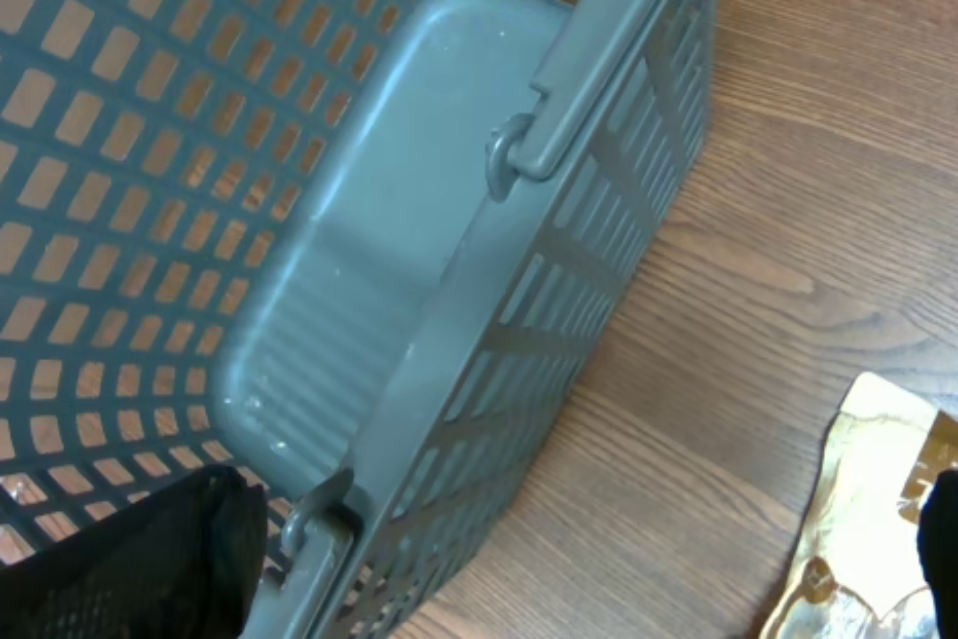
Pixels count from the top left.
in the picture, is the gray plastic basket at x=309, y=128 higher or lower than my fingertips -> The gray plastic basket at x=309, y=128 is higher in the picture.
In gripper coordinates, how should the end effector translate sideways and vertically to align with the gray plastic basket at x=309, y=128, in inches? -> Go 6.9 inches left and 1.4 inches down.
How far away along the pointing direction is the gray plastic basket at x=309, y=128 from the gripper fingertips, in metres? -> 0.363 metres forward.
